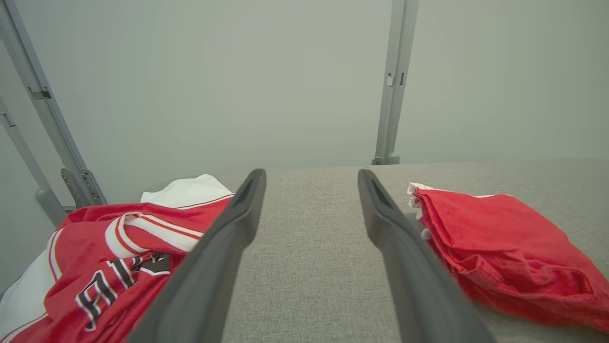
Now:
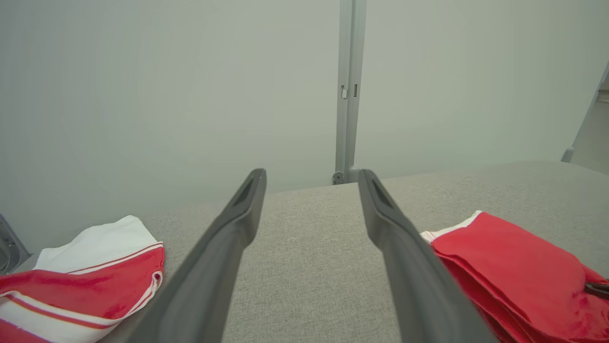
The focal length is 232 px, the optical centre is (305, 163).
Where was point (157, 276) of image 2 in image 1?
hidden
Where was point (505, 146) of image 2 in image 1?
[559, 143]
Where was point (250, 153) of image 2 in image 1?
[297, 133]
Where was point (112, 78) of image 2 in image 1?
[187, 61]
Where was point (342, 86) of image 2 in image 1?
[389, 74]
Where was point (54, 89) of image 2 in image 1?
[140, 68]
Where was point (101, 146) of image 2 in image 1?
[173, 119]
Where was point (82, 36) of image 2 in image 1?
[164, 23]
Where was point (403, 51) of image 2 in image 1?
[454, 40]
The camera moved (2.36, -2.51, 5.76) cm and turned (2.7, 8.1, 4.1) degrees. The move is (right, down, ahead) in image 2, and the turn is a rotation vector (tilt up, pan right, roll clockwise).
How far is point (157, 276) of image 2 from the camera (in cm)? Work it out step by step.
Match in image 1: hidden, so can't triangulate
Depth by eye ~ 22.5 cm
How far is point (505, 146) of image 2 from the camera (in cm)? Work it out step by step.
Match in image 1: (559, 143)
Lens distortion: too large to triangulate
Depth by eye ~ 83.6 cm
